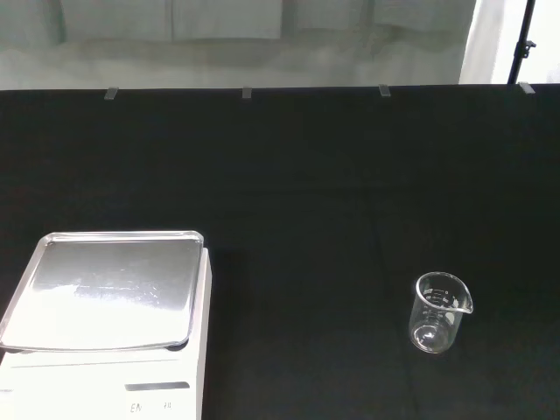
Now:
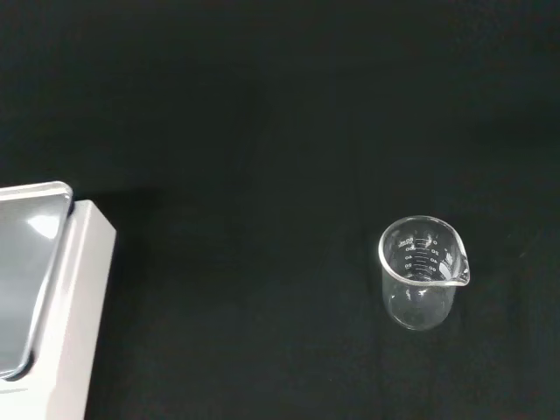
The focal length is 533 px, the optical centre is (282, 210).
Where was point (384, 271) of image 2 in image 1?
[417, 301]
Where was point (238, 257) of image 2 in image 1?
[302, 300]
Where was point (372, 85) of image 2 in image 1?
[386, 200]
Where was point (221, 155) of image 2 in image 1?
[283, 233]
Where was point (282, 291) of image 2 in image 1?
[336, 324]
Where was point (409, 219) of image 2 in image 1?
[433, 273]
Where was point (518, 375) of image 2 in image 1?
[499, 384]
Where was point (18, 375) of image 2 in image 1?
[180, 346]
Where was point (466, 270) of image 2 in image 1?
[471, 304]
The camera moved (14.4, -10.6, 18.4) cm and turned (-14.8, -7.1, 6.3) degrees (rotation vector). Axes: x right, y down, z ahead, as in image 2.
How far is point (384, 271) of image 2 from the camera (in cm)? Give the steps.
Match in image 1: (417, 301)
Lens distortion: small
With the camera's turn undone = (417, 301) rotated by (14.8, 7.1, -6.3) degrees = (491, 144)
Parallax in y = 144 - 271 = -127 px
Pixels from centre = 144 - 210 = -66 px
Depth = (focal length × move down - pixels from centre × move ahead) / parallax = (533 × (-10.6) - (-66) × 18.4) / (-127) = (-5649.8 - (-1214.4)) / (-127) = -4435.4 / (-127) = 34.9 cm
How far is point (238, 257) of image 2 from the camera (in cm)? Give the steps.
Match in image 1: (302, 300)
Lens distortion: small
With the camera's turn undone = (302, 300) rotated by (14.8, 7.1, -6.3) degrees = (371, 155)
Parallax in x = 371 - 238 = 133 px
Pixels from centre = 371 - 282 = 89 px
Depth = (focal length × move right - pixels from centre × move ahead) / parallax = (533 × 14.4 - 89 × 18.4) / 133 = (7675.2 - 1637.6) / 133 = 6037.6 / 133 = 45.4 cm
